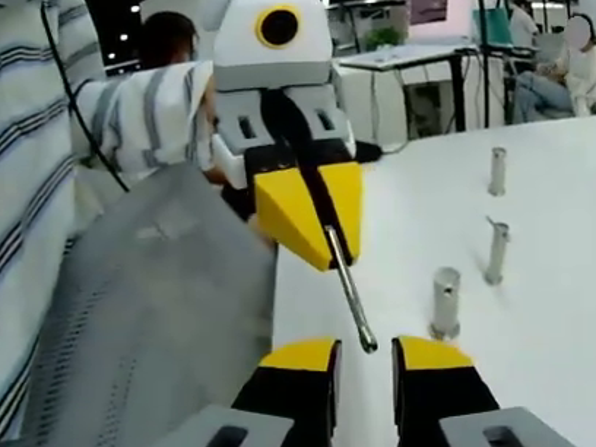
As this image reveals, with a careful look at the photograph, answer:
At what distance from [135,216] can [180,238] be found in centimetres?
5.0

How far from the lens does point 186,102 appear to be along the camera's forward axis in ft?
0.85

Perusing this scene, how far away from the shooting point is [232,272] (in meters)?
0.32

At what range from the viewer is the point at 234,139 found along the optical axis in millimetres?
152

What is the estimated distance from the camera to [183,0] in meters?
3.38

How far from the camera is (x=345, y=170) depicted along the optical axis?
0.14m

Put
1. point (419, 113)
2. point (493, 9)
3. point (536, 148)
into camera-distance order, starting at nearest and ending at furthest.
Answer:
point (536, 148), point (493, 9), point (419, 113)

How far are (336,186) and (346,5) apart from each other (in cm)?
584.5

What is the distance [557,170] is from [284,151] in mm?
468

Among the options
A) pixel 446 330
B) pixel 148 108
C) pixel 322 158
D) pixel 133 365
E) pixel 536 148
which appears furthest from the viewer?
pixel 536 148

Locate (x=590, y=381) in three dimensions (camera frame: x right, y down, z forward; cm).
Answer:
(20.3, 12.6, 12.6)

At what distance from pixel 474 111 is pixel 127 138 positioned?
2.11 m

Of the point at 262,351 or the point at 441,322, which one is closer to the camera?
the point at 441,322

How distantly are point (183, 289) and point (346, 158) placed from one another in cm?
19.3

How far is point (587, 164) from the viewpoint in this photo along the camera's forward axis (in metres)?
0.34

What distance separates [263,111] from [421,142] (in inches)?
18.42

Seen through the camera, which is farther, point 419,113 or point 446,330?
point 419,113

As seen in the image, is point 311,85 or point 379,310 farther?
point 379,310

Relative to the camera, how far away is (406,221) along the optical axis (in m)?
0.36

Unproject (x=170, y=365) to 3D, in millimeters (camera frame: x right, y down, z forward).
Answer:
(-103, 109, 208)

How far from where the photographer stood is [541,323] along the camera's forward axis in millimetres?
189

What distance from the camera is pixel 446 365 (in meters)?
0.08

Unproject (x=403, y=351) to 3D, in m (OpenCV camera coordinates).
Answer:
(0.034, 0.044, 0.095)
